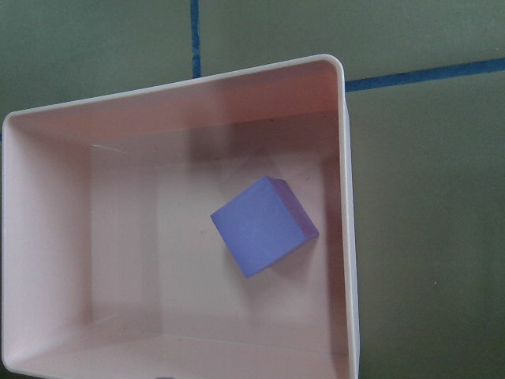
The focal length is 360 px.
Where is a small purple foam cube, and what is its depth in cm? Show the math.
Position in the image: (263, 224)
Opposite edges: (243, 192), (282, 255)
Apparent span = √((282 - 243)² + (255 - 192)²) = 74 px
Real span ≈ 6.0 cm
Depth = focal length · real span / apparent span = 360 · 6.0 / 74 = 29.2 cm
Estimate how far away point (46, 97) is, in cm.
47.5
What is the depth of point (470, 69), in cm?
30.0
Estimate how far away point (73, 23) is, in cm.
46.3
